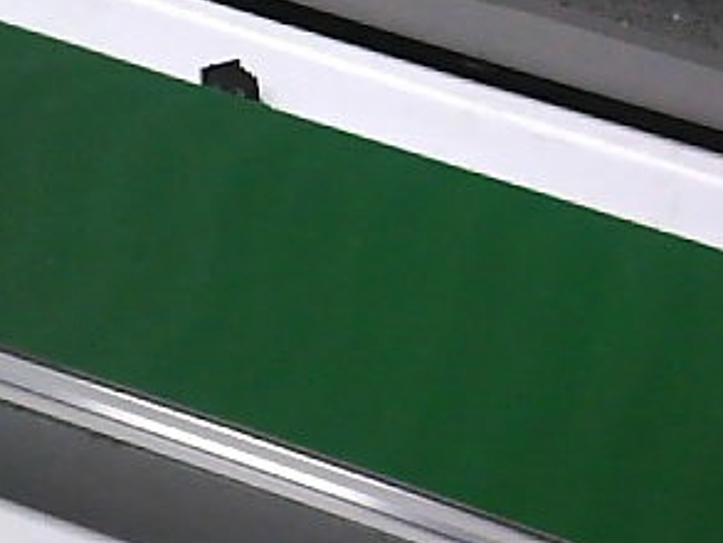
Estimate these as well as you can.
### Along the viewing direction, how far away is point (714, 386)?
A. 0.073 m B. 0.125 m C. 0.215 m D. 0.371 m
D

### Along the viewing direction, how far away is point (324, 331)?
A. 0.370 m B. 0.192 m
A

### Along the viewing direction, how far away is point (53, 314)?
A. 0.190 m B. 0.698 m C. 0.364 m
C

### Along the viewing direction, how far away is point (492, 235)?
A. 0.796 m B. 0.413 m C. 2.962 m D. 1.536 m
B

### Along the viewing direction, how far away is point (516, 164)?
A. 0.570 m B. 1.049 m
A

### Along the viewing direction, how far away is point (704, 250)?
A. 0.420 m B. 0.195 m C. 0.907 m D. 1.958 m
A

